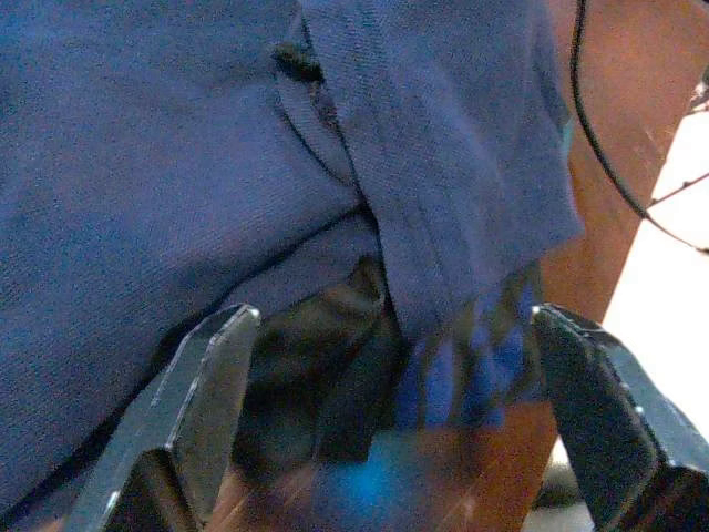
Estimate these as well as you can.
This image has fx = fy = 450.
How far is the surface at (x=339, y=207) from the surface at (x=232, y=103)?
1. 4.6 cm
2. 3.1 cm
3. 2.1 cm
4. 1.4 cm
1.
What depth does the camera see the surface at (x=80, y=372) at?
1. 17.3 cm
2. 9.9 cm
3. 30.2 cm
2.
how far away is the surface at (x=232, y=103) from the camera in this shot
1. 65.1 cm
2. 30.0 cm
3. 13.8 cm
4. 6.3 cm
3.
Looking at this photo, what's the depth of the surface at (x=109, y=246)?
1. 10.6 cm
2. 35.7 cm
3. 19.5 cm
4. 5.8 cm
1.
Compare the depth of the surface at (x=350, y=401) and the surface at (x=246, y=172); which is closer to the camera?
1. the surface at (x=350, y=401)
2. the surface at (x=246, y=172)
2.
